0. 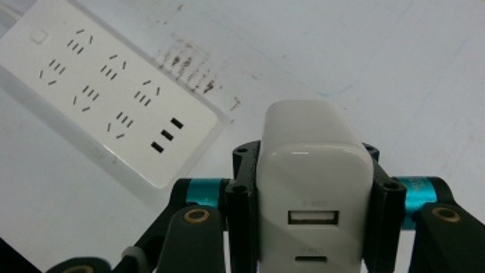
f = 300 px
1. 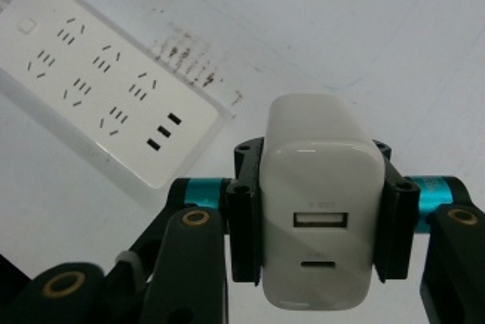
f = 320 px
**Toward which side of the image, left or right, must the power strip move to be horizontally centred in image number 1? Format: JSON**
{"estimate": "right"}

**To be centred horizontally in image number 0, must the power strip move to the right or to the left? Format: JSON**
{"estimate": "right"}

